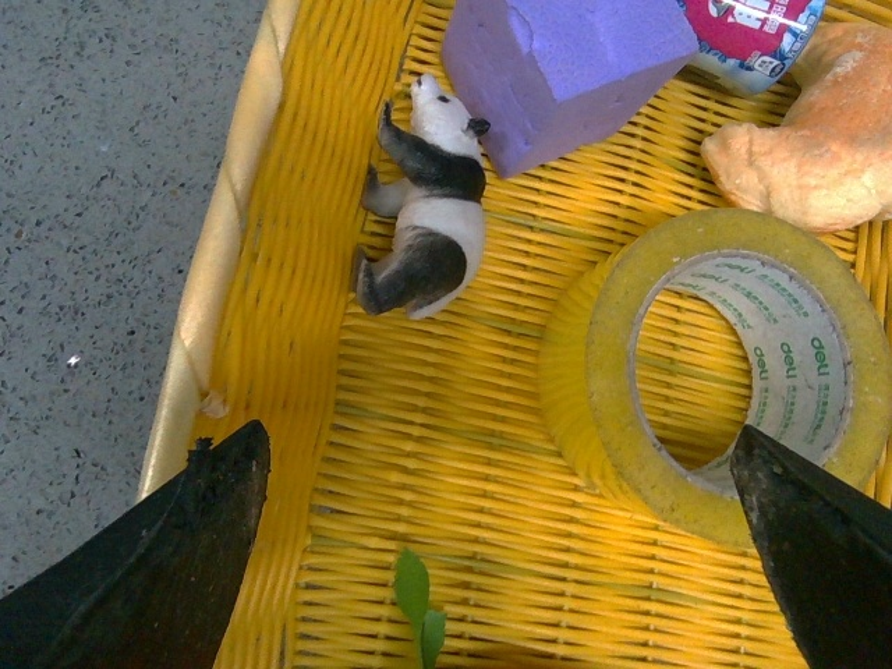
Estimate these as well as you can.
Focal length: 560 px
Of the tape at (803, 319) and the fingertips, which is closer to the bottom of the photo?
The fingertips are closer to the bottom edge than the tape at (803, 319).
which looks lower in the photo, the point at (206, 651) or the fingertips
The point at (206, 651) is lower in the photo.
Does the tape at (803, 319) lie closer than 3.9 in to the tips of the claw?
No.
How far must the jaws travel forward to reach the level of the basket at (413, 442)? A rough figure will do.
8 cm from the fingertips.
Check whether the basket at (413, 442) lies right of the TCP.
No.
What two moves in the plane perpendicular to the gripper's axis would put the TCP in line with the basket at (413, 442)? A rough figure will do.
The gripper should go 2 cm to the left and 7 cm down.
